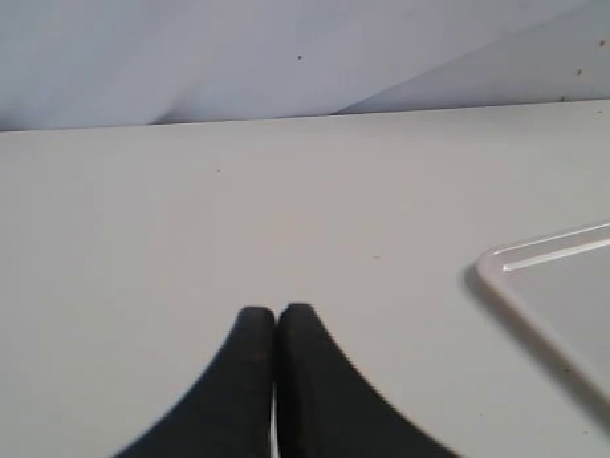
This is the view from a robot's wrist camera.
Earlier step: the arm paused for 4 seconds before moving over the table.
between pixel (59, 262) and pixel (179, 432) which is further from camera Answer: pixel (59, 262)
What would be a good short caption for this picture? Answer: Dark gripper over a mostly bare pale table
Estimate the camera's range to the white tray @ (540, 263). Use cm. Digits only. Answer: 46.3
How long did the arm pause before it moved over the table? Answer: 4 seconds
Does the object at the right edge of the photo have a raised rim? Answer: Yes, it does.
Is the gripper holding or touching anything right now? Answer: No, the dark gripper fingers don't appear to be holding anything.
hey which is further back, pixel (300, 16) or pixel (515, 337) Answer: pixel (300, 16)
